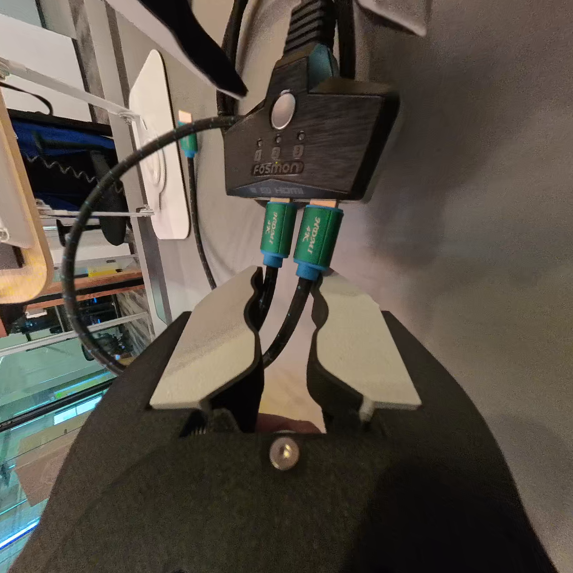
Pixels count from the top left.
Given pixel (101, 240) and pixel (564, 90), return the one closer to the camera.
=> pixel (564, 90)
ok so pixel (384, 277) and pixel (572, 202), which one is further away from the camera in this shot
=> pixel (384, 277)
Distance, pixel (384, 277) to pixel (101, 240)? (in m)
=> 4.570
What distance separates pixel (552, 359) from the camera? (in m)
=> 0.101
what depth is pixel (572, 472) at
(in m)
=> 0.105
camera to pixel (250, 24) distance pls
(in m)
=> 0.179
Estimate the real-world distance between pixel (552, 359) and pixel (572, 202). (in m)
=> 0.063
